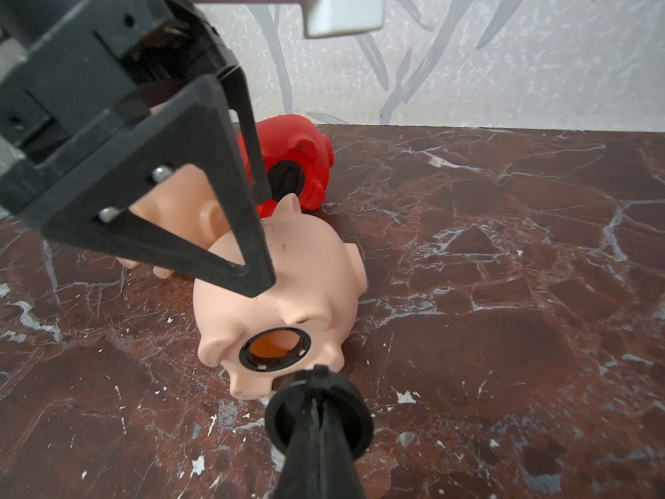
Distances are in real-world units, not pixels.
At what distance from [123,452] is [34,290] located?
10.41 inches

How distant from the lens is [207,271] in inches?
4.35

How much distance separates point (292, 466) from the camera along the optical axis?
0.066 metres

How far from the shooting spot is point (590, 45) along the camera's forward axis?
36.8 centimetres

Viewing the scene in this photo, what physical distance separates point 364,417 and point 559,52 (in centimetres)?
49.5

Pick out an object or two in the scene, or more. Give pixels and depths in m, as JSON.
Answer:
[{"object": "disc", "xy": [286, 410], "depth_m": 0.092}, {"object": "wall", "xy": [530, 65], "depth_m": 0.399}]

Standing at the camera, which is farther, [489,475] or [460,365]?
[460,365]

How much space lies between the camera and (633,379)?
0.186 meters

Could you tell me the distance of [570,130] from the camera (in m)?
0.390

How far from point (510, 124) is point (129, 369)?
0.566m

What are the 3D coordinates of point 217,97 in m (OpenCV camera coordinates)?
(-0.033, -0.040, 0.078)

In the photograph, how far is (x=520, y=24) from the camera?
37.9 cm

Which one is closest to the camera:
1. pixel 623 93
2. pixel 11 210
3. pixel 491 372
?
pixel 11 210

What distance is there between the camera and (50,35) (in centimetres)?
7.1

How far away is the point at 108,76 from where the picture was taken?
0.077 m

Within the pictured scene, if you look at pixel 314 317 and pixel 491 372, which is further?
pixel 491 372

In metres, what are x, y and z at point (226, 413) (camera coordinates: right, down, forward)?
(-0.077, 0.110, 0.197)

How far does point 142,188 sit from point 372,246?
234 millimetres
